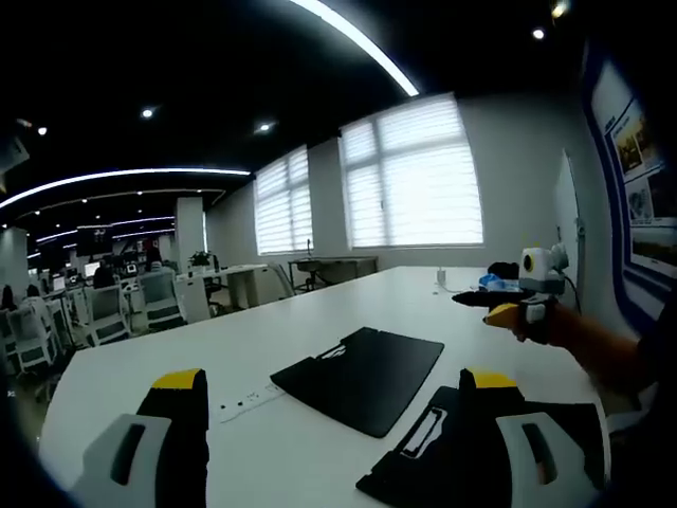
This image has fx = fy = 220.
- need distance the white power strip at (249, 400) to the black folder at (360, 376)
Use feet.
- Approximately 0.7ft.
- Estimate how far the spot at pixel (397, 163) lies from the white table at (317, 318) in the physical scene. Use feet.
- Approximately 7.4ft.
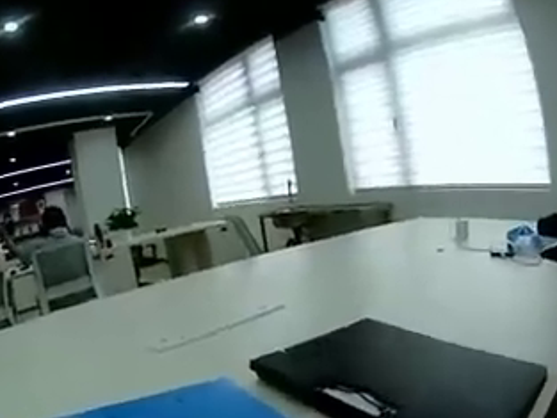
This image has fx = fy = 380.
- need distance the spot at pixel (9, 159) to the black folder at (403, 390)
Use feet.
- Approximately 23.5ft.
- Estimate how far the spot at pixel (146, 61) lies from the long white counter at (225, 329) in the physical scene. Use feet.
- Approximately 14.1ft.
